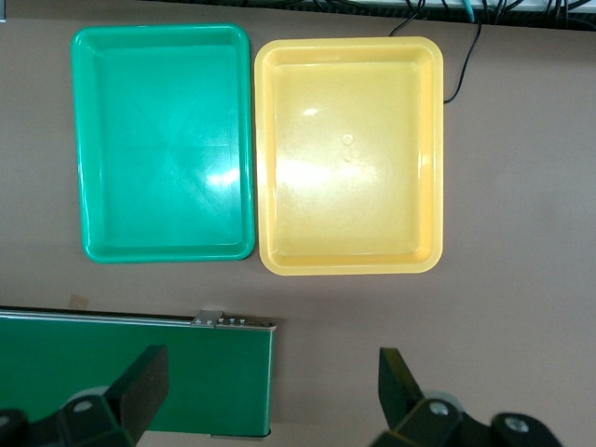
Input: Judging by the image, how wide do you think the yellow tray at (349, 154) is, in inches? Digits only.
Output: 10.4
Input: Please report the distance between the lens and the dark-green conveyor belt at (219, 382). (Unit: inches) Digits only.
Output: 19.3
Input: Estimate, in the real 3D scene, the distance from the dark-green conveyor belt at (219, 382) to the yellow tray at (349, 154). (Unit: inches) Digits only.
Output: 14.7
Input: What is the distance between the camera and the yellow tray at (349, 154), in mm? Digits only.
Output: 537
